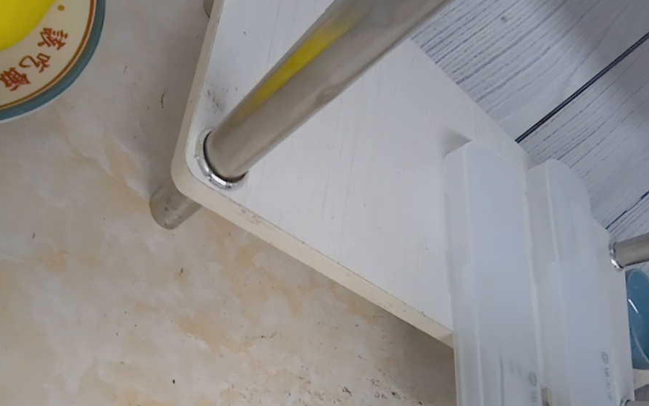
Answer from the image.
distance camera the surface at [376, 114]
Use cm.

~35.9 cm

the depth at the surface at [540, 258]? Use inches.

~17.9 in

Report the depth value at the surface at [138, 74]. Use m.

~0.309 m

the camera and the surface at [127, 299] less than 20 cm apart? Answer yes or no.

No

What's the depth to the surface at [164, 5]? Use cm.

~34.5 cm

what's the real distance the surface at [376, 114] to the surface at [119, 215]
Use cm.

~18.2 cm

